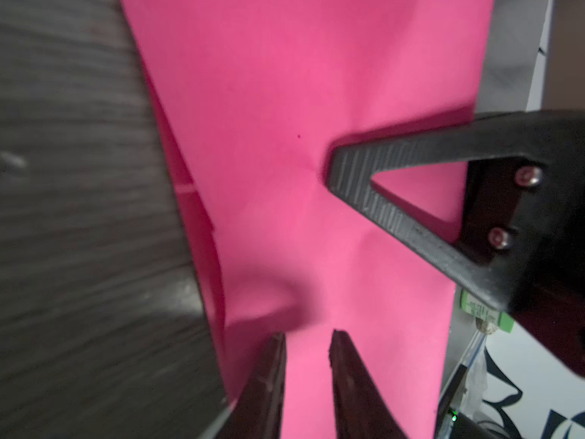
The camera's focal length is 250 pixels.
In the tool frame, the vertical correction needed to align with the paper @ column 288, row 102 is 80 mm up.
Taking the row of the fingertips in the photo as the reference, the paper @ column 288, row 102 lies above it.
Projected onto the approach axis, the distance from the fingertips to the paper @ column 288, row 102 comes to 12 mm.
